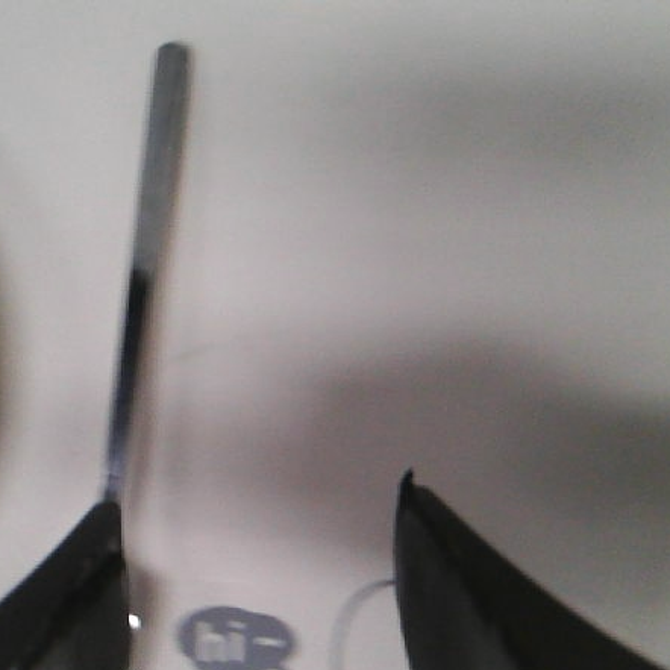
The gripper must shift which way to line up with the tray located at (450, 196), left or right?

right

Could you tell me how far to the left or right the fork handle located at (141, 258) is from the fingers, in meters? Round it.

0.03 meters left

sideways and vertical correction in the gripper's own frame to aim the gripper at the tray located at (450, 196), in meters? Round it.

0.05 meters right, 0.04 meters up

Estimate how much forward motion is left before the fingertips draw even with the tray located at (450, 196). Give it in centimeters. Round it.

approximately 9 centimeters

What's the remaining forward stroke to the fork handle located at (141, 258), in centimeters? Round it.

approximately 9 centimeters

